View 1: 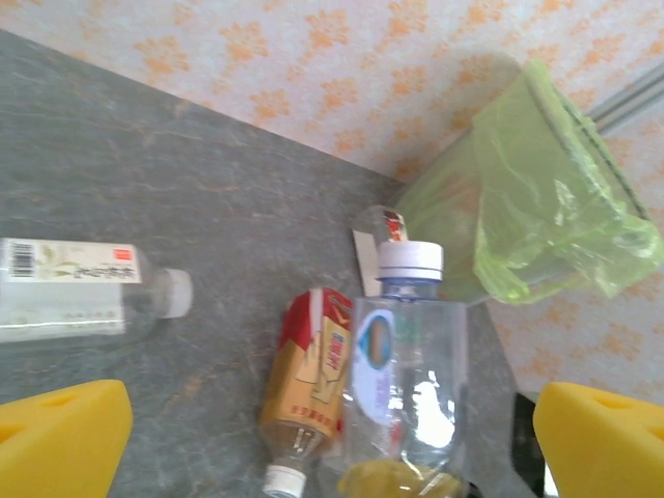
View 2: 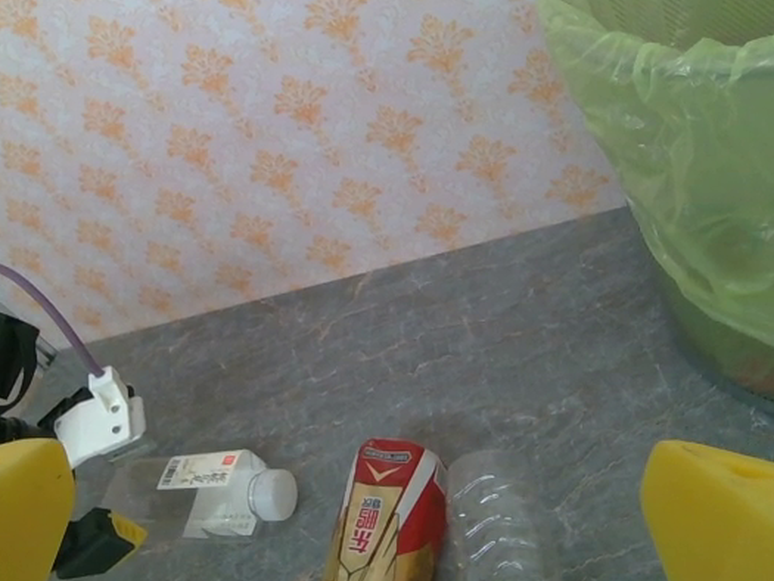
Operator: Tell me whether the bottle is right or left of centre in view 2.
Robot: right
